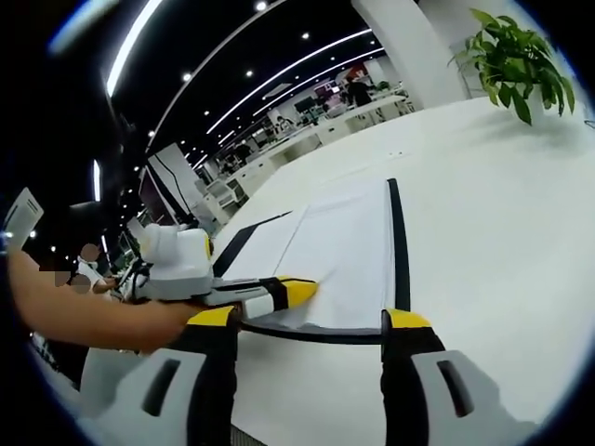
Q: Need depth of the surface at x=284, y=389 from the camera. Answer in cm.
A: About 14.8 cm.
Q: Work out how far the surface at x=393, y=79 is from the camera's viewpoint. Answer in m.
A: About 4.716 m.
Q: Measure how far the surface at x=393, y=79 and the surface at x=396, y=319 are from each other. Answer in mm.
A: About 7430 mm.
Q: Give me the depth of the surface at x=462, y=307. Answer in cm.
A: About 12.4 cm.
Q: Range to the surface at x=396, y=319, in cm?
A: About 12.1 cm.
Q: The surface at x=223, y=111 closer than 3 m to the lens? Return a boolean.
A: False
